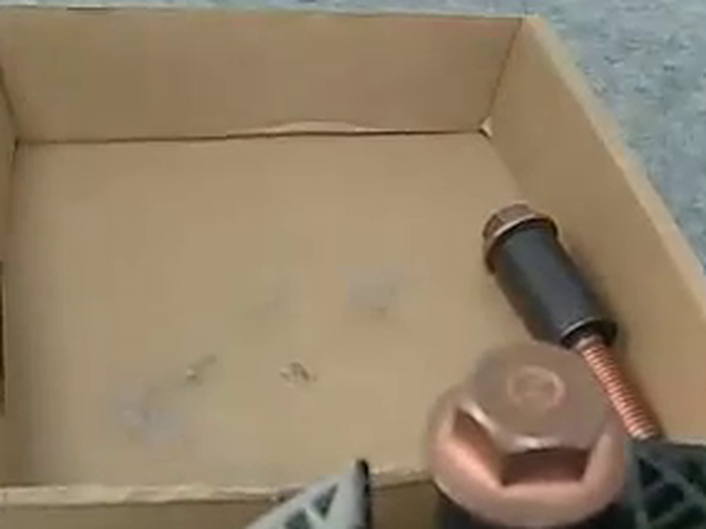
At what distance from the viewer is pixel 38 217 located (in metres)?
0.31

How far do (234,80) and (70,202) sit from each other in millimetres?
57

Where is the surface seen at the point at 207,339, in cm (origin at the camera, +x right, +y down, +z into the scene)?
(-3.6, 1.9, 28.3)

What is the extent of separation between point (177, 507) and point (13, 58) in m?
0.16

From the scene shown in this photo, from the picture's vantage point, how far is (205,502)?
0.20 meters

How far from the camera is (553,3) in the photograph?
1.421 feet

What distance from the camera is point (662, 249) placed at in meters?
0.27

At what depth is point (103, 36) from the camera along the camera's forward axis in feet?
1.04

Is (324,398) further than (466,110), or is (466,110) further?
(466,110)

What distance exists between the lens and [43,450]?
0.26 metres

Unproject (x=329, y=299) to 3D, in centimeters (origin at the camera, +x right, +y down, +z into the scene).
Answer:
(-0.6, 0.9, 29.6)

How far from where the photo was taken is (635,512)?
115 mm

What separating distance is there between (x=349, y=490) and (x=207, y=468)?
132mm

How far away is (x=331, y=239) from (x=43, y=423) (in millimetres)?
92

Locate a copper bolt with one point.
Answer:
(518,433)

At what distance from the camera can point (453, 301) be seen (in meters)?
0.30
